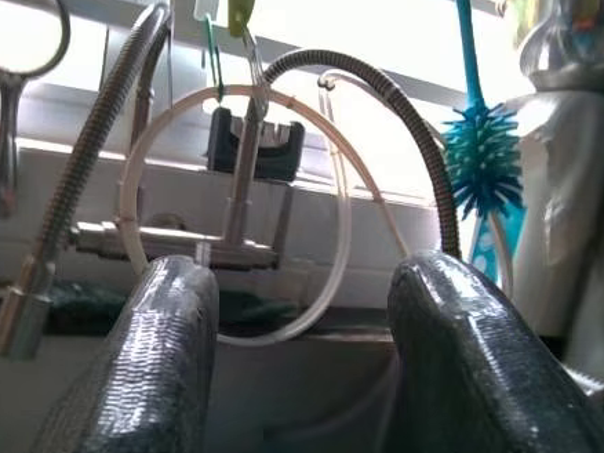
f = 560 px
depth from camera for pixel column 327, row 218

22.0 in

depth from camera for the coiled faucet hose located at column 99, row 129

11.5 in

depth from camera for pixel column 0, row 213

17.1 in

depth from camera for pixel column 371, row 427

22.5 in

